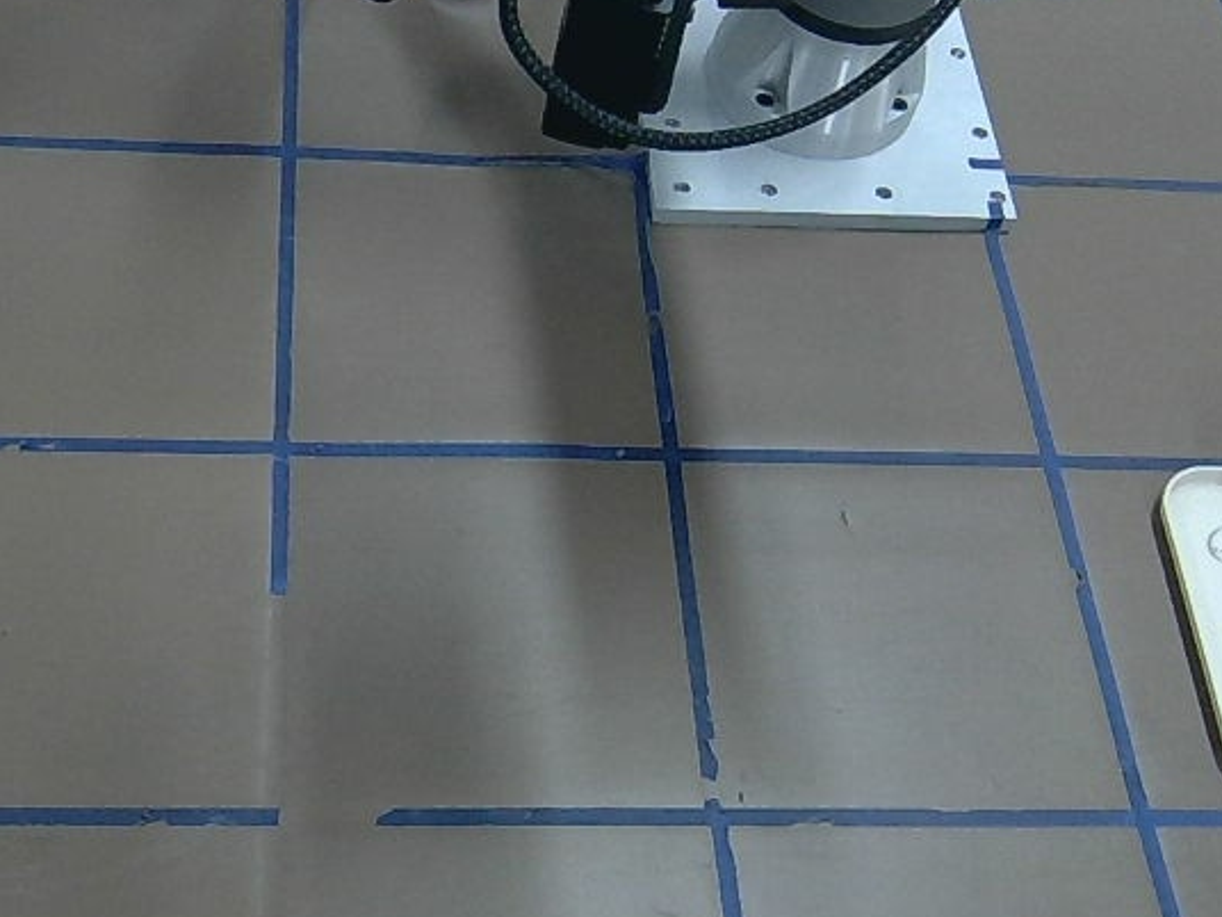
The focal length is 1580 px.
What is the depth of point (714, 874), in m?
0.846
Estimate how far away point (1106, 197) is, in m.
1.102
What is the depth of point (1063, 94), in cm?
115.7
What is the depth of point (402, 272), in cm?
104.2
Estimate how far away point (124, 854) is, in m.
0.836
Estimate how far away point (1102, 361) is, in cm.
103.4
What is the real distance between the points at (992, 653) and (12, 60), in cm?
77.2
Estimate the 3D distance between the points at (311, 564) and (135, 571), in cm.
10.2
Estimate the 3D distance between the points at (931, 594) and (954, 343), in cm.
19.4
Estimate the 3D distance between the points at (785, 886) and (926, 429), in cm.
32.4
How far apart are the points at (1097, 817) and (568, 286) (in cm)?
45.7
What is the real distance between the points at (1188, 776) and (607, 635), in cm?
33.3
